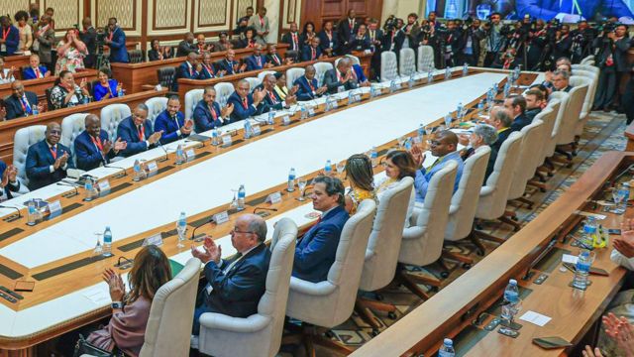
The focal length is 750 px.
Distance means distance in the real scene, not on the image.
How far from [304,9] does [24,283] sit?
1236 cm

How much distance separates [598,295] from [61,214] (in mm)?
3137

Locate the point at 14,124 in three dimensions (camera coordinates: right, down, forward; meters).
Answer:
(-2.72, -0.49, 6.74)

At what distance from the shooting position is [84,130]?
659cm

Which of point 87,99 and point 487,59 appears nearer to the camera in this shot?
point 87,99

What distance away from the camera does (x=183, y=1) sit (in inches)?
533

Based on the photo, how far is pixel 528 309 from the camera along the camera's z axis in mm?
3611

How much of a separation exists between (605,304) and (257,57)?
338 inches

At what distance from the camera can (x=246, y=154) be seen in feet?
20.5

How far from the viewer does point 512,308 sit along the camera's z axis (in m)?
3.53

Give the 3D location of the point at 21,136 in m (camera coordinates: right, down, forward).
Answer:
(-2.42, -0.34, 6.13)

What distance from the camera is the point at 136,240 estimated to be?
4285 millimetres

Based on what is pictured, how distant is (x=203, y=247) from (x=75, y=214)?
1.02 metres

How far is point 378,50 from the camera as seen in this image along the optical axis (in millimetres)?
14219

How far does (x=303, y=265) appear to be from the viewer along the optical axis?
4.28 meters

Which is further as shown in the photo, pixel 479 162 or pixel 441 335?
pixel 479 162

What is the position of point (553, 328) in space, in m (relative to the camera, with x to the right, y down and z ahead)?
(1.07, 0.68, 3.39)

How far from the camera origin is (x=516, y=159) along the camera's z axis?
247 inches

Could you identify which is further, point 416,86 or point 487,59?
point 487,59

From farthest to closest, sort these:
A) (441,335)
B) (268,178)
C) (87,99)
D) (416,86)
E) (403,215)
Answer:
(416,86)
(87,99)
(268,178)
(403,215)
(441,335)

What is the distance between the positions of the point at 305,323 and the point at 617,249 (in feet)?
5.93

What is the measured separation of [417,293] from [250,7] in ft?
34.1

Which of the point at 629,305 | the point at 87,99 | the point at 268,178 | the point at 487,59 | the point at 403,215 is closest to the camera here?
the point at 629,305
